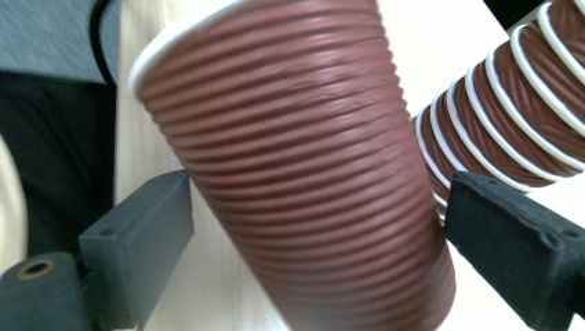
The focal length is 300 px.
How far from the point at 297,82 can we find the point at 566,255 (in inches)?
2.55

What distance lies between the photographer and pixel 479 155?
17.0 cm

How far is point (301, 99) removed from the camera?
75 millimetres

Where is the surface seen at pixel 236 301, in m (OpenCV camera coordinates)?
(-0.032, 0.078, 0.171)

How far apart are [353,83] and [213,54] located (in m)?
0.04

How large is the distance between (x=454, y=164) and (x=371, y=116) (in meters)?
0.14

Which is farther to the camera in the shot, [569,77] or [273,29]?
[569,77]

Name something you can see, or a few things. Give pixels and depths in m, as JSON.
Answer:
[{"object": "cup", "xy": [297, 173], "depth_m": 0.079}]

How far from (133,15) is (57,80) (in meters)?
0.10

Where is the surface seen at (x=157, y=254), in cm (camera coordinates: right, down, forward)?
(-3.4, 2.3, 7.5)

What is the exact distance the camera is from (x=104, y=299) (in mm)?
63

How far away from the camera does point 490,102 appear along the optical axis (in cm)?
16.0

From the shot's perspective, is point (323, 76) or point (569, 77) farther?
point (569, 77)

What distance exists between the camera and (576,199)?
0.38 metres

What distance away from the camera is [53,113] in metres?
0.25

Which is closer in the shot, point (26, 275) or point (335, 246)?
point (26, 275)

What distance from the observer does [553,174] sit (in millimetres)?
160

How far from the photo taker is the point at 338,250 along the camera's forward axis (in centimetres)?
8.4
